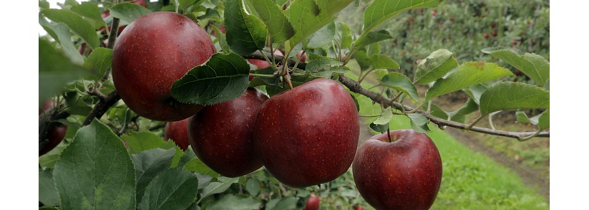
* **nearer of the dark red apple at pixel (158, 63) and the tree branch at pixel (400, 106):** The dark red apple.
* **nearer of point (495, 97) and point (177, 63):** Point (177, 63).
* **nearer of point (244, 150) and the green leaf at pixel (467, 78):** Point (244, 150).
